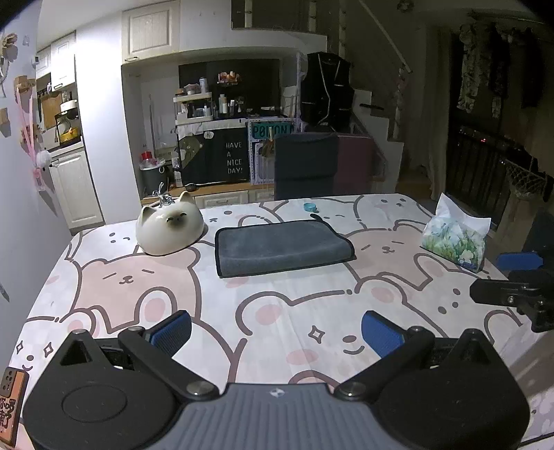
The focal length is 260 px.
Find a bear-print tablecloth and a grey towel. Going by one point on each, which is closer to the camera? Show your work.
Bear-print tablecloth: at (139, 277), depth ≈ 51.9 cm
Grey towel: at (282, 246), depth ≈ 59.4 cm
Depths: 51.9 < 59.4
Answer: bear-print tablecloth
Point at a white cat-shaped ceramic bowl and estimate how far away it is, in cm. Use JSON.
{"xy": [169, 228], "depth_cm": 56.2}
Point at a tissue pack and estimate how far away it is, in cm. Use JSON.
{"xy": [455, 239], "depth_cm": 53.2}
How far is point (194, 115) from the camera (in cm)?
192.0
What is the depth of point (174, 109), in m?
2.104
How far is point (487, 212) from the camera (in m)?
2.155
